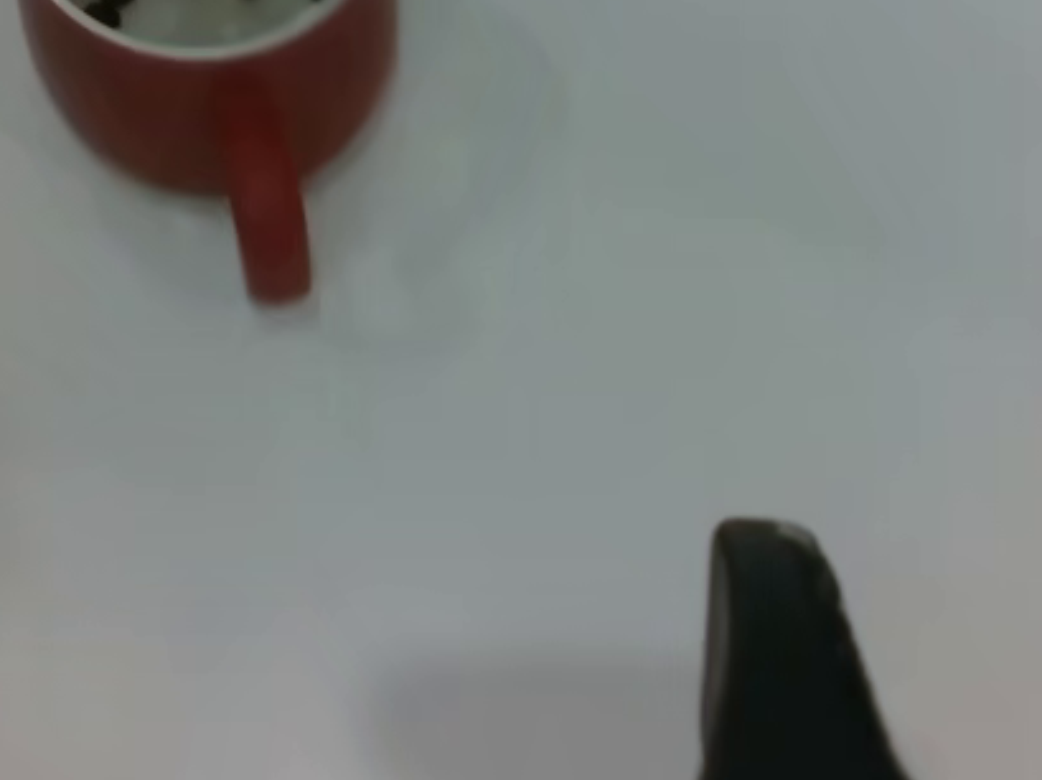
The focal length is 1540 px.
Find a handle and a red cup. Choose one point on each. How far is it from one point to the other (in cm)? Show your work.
Handle: pixel (265, 186), depth ≈ 35.5 cm
Red cup: pixel (219, 90), depth ≈ 34.0 cm
Difference in the image plane ≈ 2.3 cm
Depth difference = 35.5 - 34.0 = 1.5 cm
Distance = √(difference in the image plane² + depth difference²) = √(2.3² + 1.5²) = 2.7 cm
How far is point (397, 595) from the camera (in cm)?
38.9
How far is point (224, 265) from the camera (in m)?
0.412
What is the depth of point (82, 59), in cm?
34.8
